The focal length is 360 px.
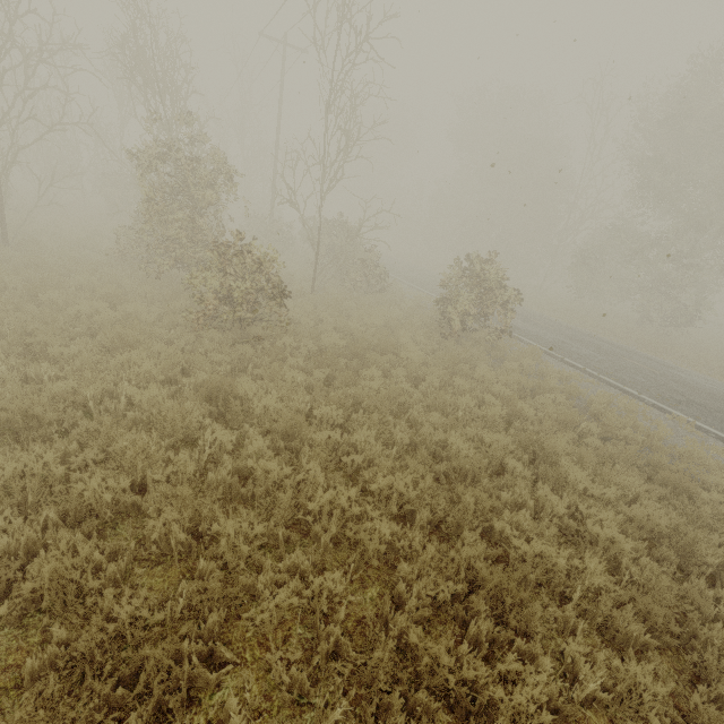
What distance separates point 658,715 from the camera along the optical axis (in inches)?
135

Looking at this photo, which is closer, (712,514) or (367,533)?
(367,533)

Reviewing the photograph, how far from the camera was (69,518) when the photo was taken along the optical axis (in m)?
4.00

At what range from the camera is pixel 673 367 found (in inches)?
630

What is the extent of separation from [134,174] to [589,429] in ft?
59.5

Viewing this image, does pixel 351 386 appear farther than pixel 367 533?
Yes

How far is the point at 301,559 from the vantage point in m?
4.09

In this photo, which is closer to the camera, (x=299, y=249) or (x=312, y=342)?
(x=312, y=342)

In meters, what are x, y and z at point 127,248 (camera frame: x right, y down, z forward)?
(-8.44, -4.09, 13.02)

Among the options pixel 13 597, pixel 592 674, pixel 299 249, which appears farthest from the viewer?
pixel 299 249

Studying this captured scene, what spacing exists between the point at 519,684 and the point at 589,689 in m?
0.85

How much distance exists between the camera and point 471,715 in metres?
3.13

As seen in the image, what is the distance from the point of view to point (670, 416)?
34.4 ft

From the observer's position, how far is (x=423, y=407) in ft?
27.6

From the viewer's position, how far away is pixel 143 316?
9.37 meters

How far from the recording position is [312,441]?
19.9ft

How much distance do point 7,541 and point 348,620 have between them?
3.60 meters

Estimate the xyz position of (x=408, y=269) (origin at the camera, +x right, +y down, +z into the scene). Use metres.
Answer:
(3.78, -7.42, 29.14)

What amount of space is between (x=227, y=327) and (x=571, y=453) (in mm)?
8554

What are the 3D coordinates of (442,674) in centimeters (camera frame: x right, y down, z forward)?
(69, 266, 308)

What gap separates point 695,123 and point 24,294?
30854 mm

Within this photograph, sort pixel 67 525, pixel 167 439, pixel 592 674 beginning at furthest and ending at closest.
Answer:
pixel 167 439
pixel 67 525
pixel 592 674

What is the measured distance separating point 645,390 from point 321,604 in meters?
12.9
